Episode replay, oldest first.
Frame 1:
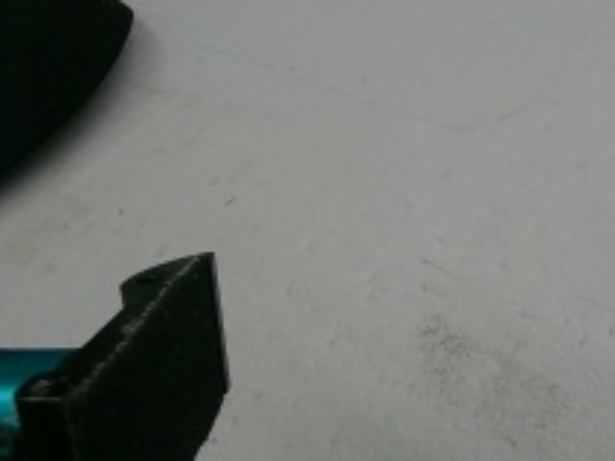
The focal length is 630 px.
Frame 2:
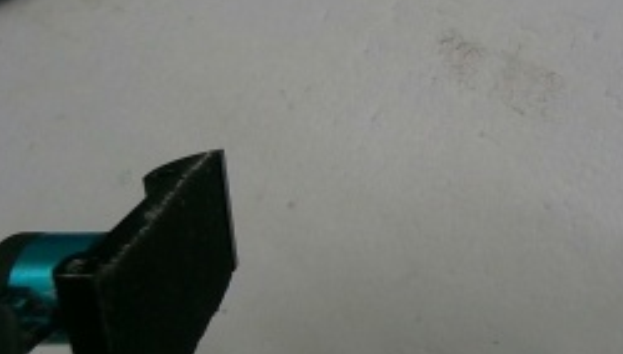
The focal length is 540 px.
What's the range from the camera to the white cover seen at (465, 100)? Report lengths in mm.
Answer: 182
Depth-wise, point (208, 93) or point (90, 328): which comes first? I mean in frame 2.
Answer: point (90, 328)
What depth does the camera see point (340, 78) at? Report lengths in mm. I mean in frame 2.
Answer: 199
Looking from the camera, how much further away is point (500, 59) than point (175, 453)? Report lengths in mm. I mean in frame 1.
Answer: 199
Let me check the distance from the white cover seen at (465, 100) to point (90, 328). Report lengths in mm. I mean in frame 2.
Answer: 146
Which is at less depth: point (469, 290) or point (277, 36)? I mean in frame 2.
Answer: point (469, 290)
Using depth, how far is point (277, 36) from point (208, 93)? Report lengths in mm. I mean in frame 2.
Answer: 37
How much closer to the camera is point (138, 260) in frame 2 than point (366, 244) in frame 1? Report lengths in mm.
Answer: 151
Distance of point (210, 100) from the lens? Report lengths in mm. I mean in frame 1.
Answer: 302
